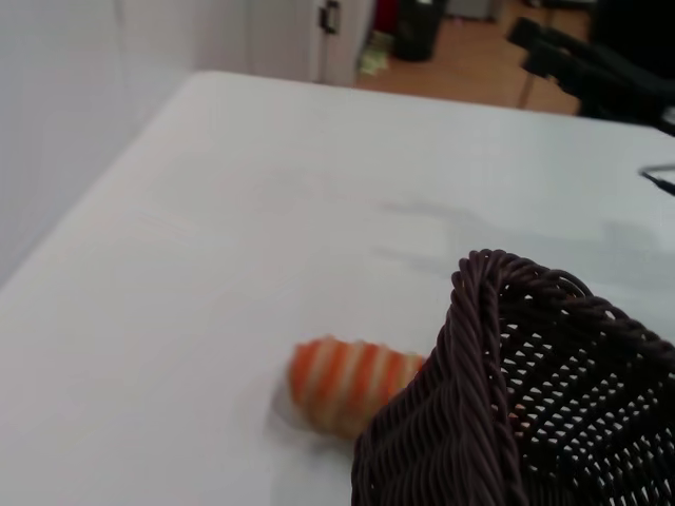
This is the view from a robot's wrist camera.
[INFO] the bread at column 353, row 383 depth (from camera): 471 mm
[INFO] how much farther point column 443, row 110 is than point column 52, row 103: 306 mm
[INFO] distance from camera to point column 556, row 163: 842 mm
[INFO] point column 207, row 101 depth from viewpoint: 927 mm
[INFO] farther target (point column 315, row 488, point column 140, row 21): Point column 140, row 21
